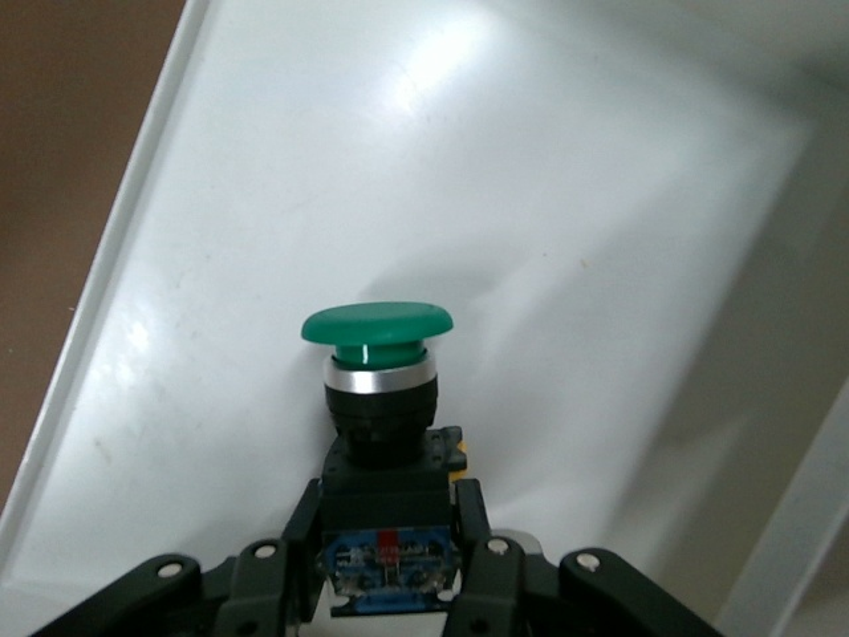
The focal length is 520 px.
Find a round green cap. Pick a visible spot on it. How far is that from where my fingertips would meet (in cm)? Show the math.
Where the fingertips would meet: pixel (393, 507), depth ≈ 16.4 cm
Round green cap: pixel (373, 335), depth ≈ 12.4 cm
Forward = object depth - fingertip depth = 12.4 - 16.4 = -4.0 cm
Right of the fingertips ≈ -0.2 cm
Down from the fingertips ≈ -5.6 cm
Straight-line distance = √(forward² + right² + down²) = √((-4.0)² + (-0.2)² + (-5.6)²) = 6.9 cm
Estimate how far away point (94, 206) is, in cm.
15.3
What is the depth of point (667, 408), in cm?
17.2
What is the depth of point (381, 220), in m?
0.158
